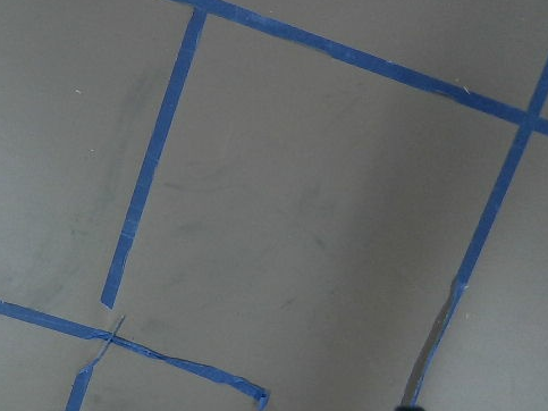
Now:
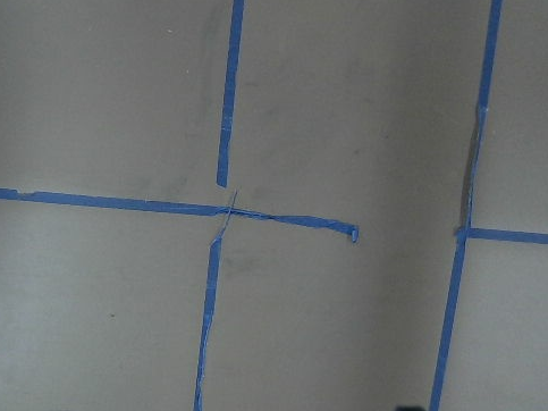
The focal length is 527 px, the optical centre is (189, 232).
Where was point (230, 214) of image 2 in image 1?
[110, 342]
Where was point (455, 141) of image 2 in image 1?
[416, 316]
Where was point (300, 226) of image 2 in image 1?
[196, 376]
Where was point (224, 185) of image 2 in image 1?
[109, 305]
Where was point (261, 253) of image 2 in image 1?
[139, 398]
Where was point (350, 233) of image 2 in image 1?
[257, 398]
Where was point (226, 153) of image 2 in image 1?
[120, 266]
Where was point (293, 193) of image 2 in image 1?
[196, 334]
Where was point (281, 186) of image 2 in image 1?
[184, 323]
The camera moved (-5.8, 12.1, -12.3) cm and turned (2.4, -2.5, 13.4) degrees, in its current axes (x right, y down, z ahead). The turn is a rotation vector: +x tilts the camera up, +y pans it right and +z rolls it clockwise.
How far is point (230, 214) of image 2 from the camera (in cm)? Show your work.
Match in image 1: (110, 342)
Lens distortion: small
Without the rotation = (110, 342) rotated by (-2.4, 2.5, -13.4) degrees = (163, 377)
Shift in y = 377 − 214 = 163 px
Pixels from centre = 377 − 232 = 145 px
Depth = (focal length × move down − pixels from centre × move ahead) / shift = (527 × 12.1 − 145 × (-12.3)) / 163 = (6376.7 − (-1783.5)) / 163 = 8160.2 / 163 = 50.1 cm
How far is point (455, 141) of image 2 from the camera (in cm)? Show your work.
Match in image 1: (416, 316)
Lens distortion: small
Without the rotation = (416, 316) rotated by (-2.4, 2.5, -13.4) degrees = (461, 281)
Shift in y = 281 − 141 = 140 px
Pixels from centre = 281 − 232 = 49 px
Depth = (focal length × move down − pixels from centre × move ahead) / shift = (527 × 12.1 − 49 × (-12.3)) / 140 = (6376.7 − (-602.7)) / 140 = 6979.4 / 140 = 49.9 cm
